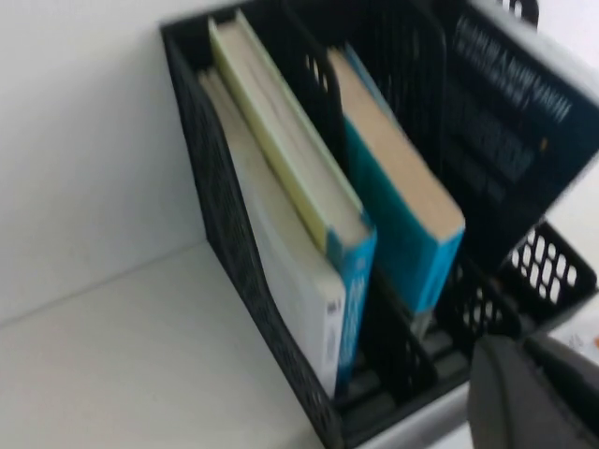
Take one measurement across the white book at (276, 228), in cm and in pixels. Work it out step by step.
Physical span ≈ 22.2 cm
Edge pixels: (200, 76), (338, 352)
Span in pixels = √((338 − 200)² + (352 − 76)²) = 309 px
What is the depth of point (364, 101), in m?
0.404
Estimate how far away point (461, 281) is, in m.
0.496
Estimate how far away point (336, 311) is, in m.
0.342
